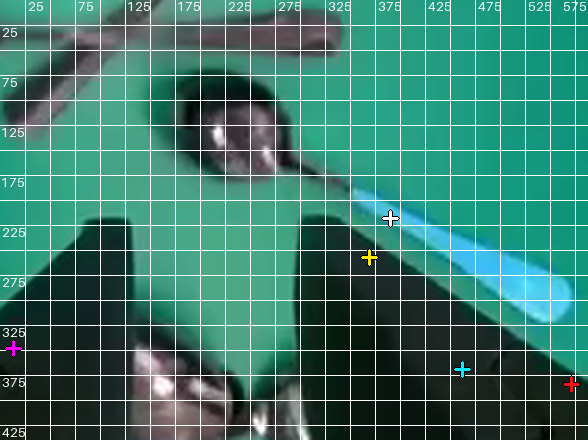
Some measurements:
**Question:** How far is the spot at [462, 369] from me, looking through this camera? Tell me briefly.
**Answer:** The spot at [462, 369] sits about 3.0 in away.

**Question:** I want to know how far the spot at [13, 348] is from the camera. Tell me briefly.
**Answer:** Looks like 2.9 in.

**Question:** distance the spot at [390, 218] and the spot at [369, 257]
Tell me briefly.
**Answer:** That's roughly 10.3 in.

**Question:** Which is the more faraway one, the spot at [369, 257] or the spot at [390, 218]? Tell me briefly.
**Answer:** I think the spot at [390, 218].

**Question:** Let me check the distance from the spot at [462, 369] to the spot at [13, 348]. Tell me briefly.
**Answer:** Looks like 1.3 in.

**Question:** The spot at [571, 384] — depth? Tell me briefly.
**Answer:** I'd say 2.9 in.

